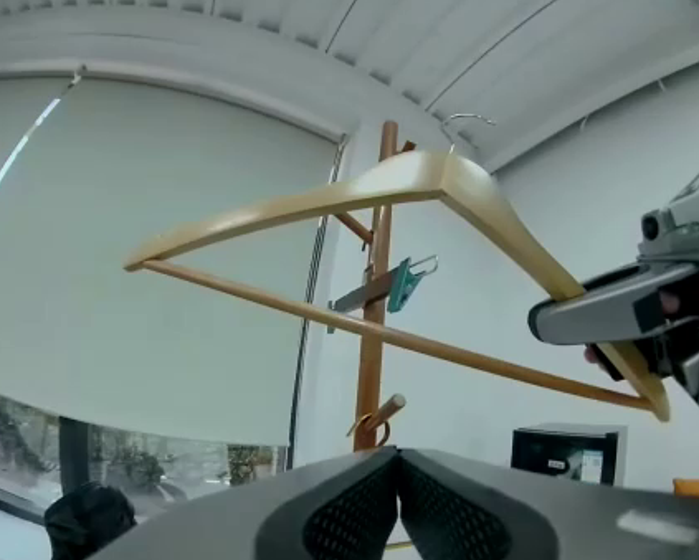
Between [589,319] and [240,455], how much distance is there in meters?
1.202

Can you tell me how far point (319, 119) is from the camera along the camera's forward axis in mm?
1403

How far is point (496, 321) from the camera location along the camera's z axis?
1.352 meters

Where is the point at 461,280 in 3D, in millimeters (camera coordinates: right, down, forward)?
(634, -14, 1332)

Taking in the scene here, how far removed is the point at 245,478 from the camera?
84.1 cm

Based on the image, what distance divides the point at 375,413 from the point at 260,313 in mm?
833

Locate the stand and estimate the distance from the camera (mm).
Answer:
[377,313], 355 mm

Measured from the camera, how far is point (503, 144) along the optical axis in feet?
4.760

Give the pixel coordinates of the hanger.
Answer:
(351,204)

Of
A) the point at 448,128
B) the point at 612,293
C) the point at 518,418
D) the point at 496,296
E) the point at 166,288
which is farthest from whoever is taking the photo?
the point at 448,128

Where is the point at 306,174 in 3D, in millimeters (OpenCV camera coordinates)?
(-235, -569, 1338)

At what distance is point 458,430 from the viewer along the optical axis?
101.6 centimetres

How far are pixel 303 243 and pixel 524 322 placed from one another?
1264mm

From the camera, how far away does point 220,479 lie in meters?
0.807

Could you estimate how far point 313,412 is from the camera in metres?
0.783

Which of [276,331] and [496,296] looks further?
[496,296]

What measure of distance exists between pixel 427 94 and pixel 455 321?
144.7 cm

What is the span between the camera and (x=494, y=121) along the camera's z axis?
1.441m

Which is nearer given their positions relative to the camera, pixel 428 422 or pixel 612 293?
pixel 612 293
